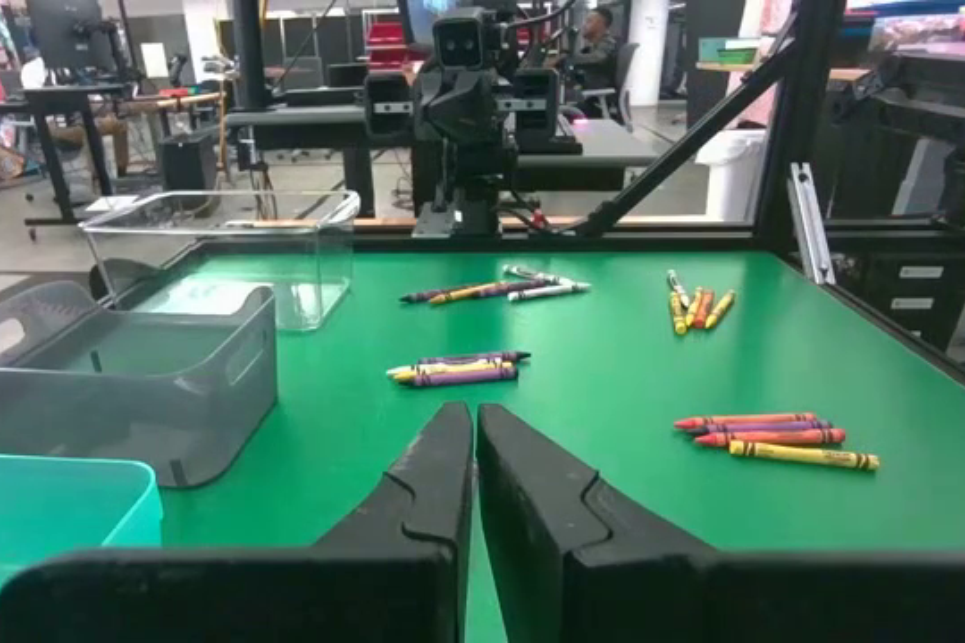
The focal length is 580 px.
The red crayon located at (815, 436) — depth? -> 35.7 centimeters
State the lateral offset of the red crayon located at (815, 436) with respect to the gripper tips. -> 23.5 centimeters to the right
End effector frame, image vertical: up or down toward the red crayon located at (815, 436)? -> down
